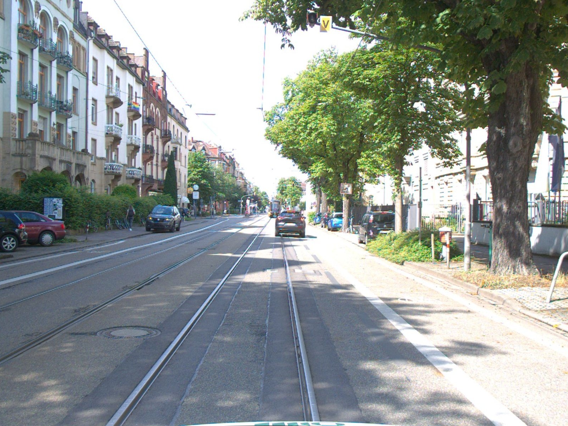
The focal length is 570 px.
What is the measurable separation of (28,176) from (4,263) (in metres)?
20.2

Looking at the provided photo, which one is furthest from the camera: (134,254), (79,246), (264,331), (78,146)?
(78,146)

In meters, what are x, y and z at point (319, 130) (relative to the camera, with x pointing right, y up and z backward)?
(2.46, 5.46, -39.88)

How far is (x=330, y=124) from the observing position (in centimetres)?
3843

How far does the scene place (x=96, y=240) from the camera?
88.6ft

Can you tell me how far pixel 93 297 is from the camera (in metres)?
9.82

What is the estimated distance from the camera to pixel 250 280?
12788 mm

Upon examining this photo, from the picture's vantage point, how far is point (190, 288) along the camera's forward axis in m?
11.2

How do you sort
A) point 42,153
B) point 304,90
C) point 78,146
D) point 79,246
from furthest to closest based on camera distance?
point 78,146
point 304,90
point 42,153
point 79,246

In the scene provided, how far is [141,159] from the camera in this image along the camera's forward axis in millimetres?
69133

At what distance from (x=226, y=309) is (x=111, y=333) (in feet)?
7.61

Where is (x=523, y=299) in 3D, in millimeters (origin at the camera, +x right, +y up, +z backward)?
(4353, -1494, -10556)

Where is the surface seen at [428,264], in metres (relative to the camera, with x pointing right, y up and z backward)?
(4.27, -1.46, -17.09)

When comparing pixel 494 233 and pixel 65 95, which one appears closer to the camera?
pixel 494 233

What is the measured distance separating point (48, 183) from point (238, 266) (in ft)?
63.0

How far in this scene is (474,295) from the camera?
1165cm

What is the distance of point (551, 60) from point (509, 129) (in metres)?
1.66

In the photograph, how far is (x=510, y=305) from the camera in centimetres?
1049

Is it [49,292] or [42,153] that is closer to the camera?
[49,292]

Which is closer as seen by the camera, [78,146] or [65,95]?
[65,95]

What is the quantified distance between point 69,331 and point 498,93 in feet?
31.4

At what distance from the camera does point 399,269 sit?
16.8 meters

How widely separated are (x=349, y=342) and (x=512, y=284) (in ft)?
20.2
